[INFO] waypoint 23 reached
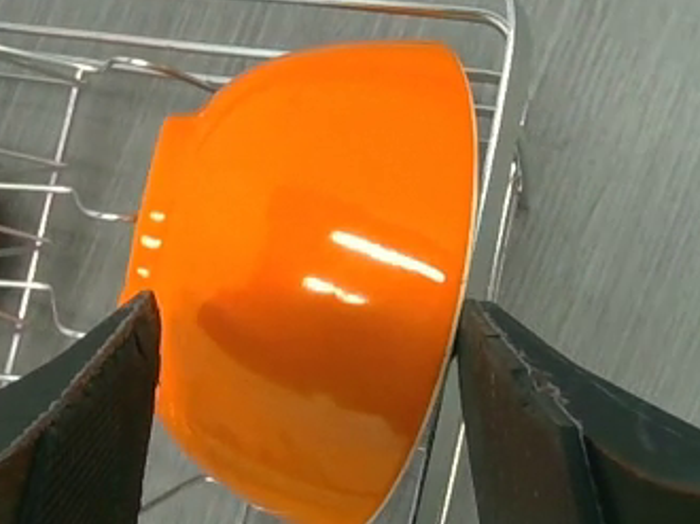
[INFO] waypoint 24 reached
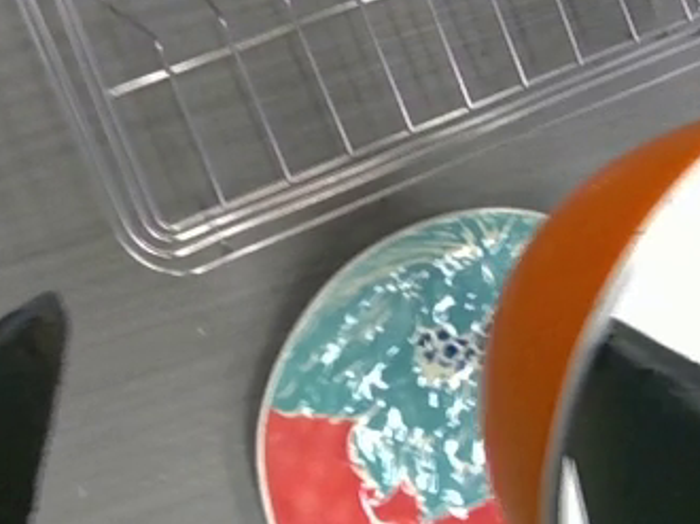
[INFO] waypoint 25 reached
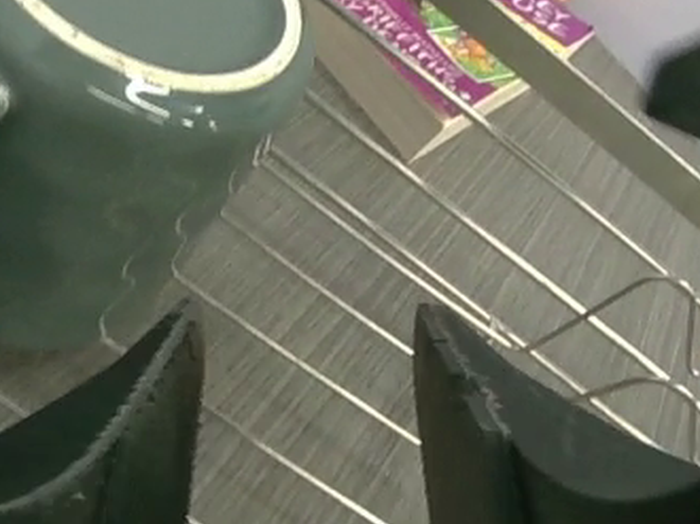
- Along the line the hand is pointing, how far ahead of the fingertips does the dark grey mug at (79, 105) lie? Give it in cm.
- About 2 centimeters.
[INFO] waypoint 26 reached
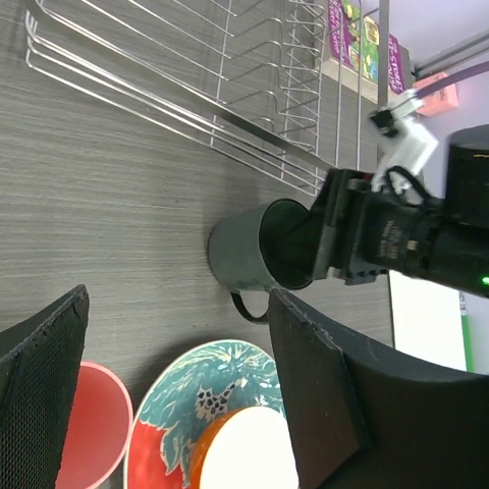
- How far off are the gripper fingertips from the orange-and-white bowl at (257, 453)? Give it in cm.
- About 27 centimeters.
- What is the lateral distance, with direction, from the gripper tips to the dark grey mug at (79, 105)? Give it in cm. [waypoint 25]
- 4 centimeters left.
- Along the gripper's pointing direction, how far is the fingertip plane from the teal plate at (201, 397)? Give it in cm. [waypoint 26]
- About 6 centimeters.
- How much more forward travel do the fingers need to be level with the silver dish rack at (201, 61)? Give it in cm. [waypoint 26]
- About 39 centimeters.
